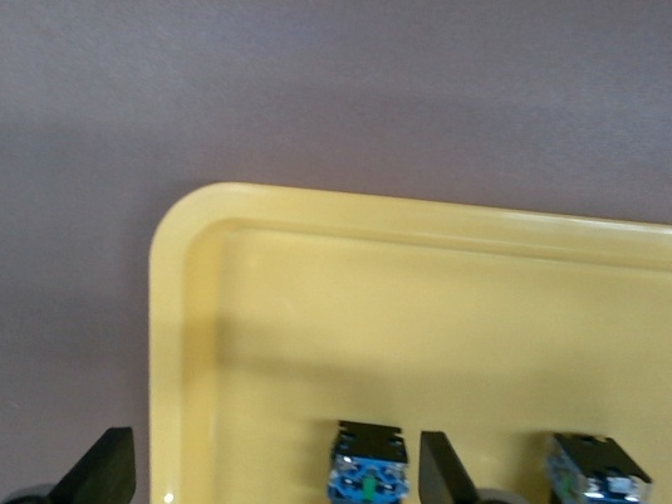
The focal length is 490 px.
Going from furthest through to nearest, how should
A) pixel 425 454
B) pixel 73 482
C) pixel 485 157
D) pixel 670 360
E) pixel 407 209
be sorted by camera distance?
pixel 670 360 → pixel 485 157 → pixel 407 209 → pixel 425 454 → pixel 73 482

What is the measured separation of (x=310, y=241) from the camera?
8.82 inches

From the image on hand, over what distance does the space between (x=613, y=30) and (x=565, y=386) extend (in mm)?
161

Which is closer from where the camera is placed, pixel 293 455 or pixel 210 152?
pixel 210 152

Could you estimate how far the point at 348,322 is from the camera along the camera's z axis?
0.233 m

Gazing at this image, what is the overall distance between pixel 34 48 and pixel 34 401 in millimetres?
175

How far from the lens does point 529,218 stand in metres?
0.198

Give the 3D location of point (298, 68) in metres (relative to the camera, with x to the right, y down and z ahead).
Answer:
(-0.016, -0.078, 0.208)

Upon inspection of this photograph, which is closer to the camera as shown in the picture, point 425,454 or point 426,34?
point 425,454

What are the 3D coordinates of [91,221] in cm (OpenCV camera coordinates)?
(-11.6, -1.4, 22.4)

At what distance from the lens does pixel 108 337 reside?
0.238 meters

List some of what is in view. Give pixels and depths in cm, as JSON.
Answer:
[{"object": "yellow tray", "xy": [191, 338], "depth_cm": 21.4}]

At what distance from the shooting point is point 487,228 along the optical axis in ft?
0.651

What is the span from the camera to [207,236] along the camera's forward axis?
20.2 cm

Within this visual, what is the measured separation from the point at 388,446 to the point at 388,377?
0.032 meters

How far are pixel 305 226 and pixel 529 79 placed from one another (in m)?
0.113

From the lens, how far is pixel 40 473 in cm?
25.7

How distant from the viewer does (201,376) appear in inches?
8.96
